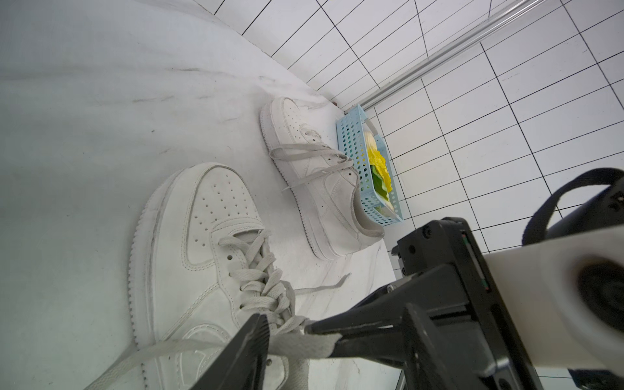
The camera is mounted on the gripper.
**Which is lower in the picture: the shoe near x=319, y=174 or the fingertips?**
the fingertips

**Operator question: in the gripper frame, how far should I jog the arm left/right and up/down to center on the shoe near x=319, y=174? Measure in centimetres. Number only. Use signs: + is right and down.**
(-0.4, 3.2)

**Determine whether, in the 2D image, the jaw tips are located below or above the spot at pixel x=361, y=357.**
above

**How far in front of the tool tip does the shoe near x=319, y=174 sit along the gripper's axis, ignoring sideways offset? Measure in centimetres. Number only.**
24.2

